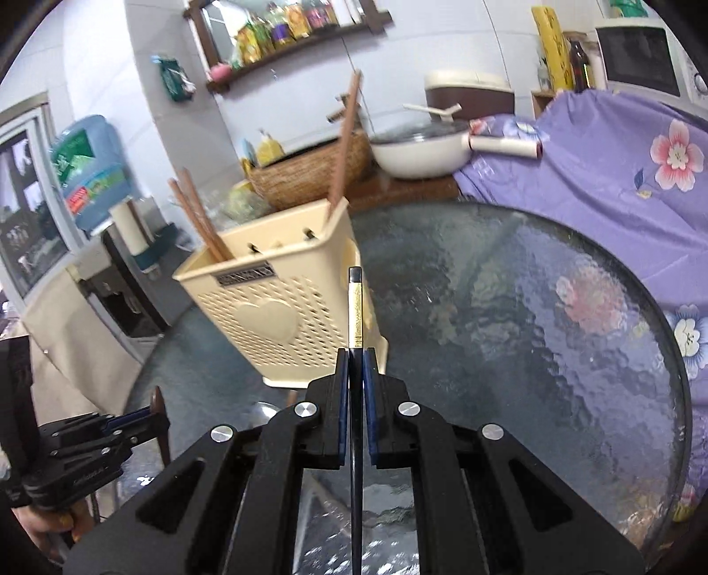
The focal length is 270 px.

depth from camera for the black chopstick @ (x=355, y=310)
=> 5 inches
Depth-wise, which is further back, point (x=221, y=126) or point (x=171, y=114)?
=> point (x=221, y=126)
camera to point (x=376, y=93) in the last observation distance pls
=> 33 inches
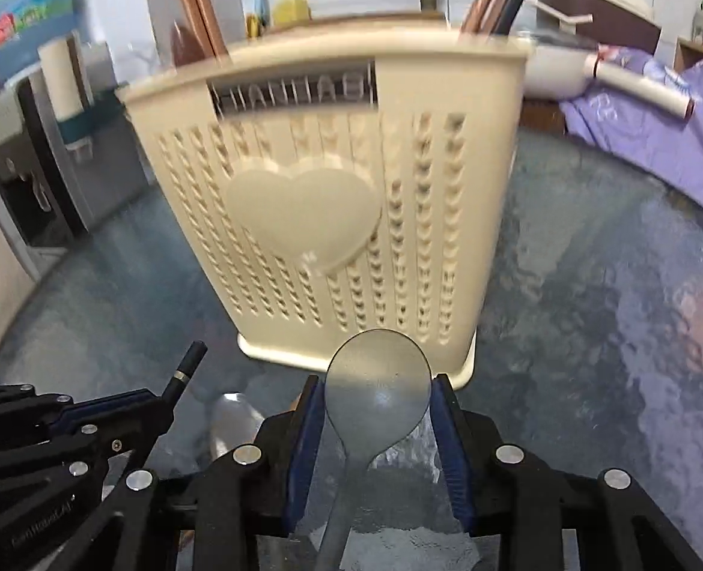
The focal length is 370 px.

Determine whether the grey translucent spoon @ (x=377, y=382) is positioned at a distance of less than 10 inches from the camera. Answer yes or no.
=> yes
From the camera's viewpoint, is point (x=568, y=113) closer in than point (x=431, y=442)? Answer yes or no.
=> no
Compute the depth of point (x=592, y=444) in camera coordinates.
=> 6 inches
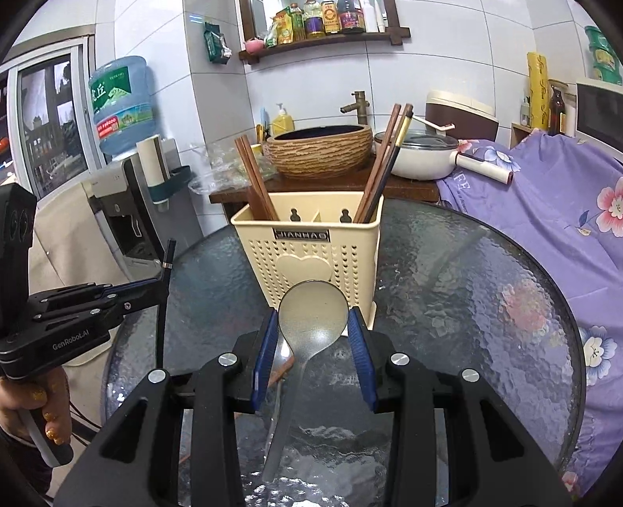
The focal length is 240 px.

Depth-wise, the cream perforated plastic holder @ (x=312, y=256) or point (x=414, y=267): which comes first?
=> the cream perforated plastic holder @ (x=312, y=256)
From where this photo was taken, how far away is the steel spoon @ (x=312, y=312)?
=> 5 inches
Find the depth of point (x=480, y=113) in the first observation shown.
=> 25 inches
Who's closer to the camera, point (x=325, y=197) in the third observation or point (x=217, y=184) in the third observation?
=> point (x=325, y=197) in the third observation
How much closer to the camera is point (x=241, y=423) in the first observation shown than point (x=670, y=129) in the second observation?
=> 5 inches
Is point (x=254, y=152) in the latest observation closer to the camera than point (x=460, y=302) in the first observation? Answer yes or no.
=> no
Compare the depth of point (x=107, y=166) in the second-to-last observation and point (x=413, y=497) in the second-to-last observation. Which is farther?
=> point (x=107, y=166) in the second-to-last observation
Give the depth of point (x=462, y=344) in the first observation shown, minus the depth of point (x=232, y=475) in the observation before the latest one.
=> 7 inches
